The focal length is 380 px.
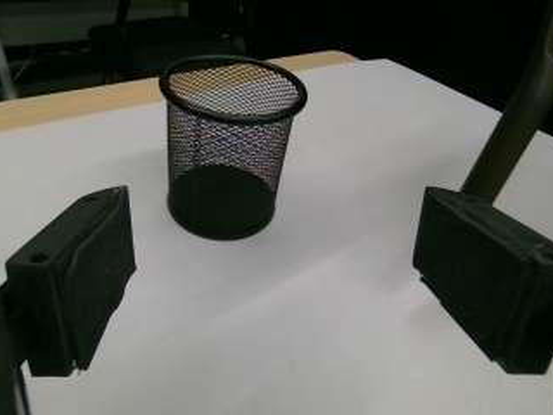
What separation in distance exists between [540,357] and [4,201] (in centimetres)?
30.4

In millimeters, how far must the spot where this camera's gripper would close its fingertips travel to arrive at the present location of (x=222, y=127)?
107

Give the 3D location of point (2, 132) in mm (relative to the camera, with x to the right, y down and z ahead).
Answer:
(-260, -71, 336)

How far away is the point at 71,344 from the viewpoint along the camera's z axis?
0.071 metres

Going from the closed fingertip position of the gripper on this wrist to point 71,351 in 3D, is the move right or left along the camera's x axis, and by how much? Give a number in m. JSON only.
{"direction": "left", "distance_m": 0.043}

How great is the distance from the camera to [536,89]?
205 mm

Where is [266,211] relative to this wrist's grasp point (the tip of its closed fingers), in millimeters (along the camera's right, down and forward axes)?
(-9, 1, 159)

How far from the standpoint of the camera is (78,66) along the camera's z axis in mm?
1745

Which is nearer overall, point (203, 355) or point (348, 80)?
point (203, 355)

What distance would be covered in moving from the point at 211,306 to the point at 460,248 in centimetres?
16.4

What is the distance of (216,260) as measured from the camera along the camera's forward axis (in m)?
0.250

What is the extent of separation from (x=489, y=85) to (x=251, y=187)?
73.0 cm

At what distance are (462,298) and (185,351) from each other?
0.154 m

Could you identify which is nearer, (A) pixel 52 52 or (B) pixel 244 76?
(B) pixel 244 76

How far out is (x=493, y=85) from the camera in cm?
76.9

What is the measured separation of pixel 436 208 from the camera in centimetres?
9.7

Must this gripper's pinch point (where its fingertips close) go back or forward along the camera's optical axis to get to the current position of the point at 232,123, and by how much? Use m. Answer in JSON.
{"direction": "forward", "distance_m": 0.087}

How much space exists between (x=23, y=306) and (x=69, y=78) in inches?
75.19

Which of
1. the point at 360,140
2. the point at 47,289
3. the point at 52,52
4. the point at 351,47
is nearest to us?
the point at 47,289

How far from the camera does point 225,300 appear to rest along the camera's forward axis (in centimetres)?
22.8

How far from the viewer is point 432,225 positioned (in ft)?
0.323

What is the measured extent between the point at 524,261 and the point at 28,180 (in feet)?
1.020

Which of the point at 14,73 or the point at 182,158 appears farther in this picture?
the point at 14,73

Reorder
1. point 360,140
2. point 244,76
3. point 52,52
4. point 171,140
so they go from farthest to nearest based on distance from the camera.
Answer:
point 52,52 > point 360,140 > point 244,76 > point 171,140

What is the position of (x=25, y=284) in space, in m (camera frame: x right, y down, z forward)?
(-0.046, 0.014, 0.065)

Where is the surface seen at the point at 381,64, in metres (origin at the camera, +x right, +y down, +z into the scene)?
(0.159, -0.219, 0.586)

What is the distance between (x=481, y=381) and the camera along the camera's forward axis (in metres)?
0.220
